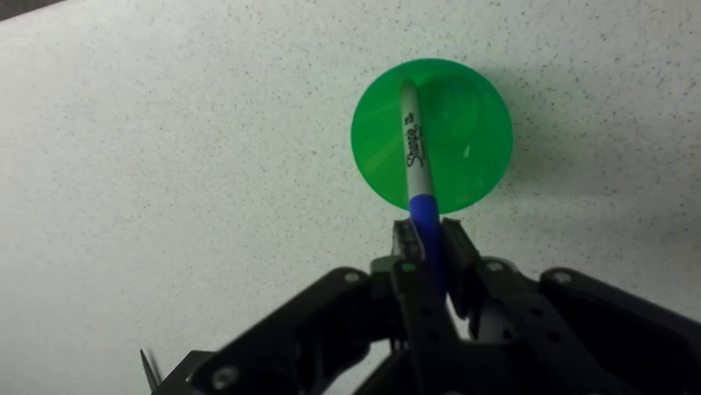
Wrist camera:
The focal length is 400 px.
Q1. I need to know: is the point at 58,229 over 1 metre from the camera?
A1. No.

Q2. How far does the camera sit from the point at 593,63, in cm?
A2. Roughly 23 centimetres.

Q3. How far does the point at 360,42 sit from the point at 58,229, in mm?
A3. Roughly 405 millimetres.

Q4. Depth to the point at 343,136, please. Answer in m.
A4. Roughly 0.30 metres.

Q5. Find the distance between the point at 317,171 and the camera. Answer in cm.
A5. Roughly 32 centimetres.

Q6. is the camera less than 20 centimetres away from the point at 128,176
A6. No.

